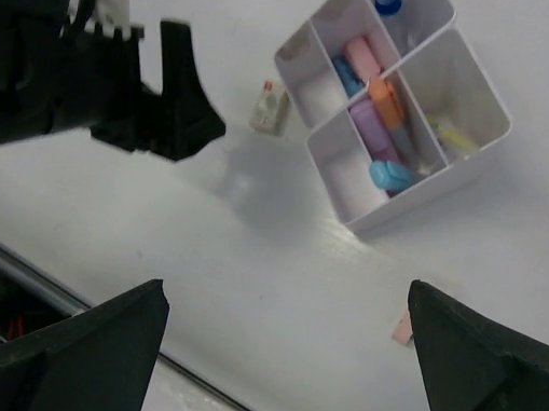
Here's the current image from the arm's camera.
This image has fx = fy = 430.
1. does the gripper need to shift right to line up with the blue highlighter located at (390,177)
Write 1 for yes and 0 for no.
1
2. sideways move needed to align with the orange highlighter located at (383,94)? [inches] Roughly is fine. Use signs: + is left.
-3
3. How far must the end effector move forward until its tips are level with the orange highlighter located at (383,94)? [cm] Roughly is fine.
22
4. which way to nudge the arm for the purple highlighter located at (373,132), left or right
right
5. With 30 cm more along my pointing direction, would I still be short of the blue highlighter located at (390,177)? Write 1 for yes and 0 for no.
0
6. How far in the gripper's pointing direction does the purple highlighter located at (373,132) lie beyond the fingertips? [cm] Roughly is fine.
23
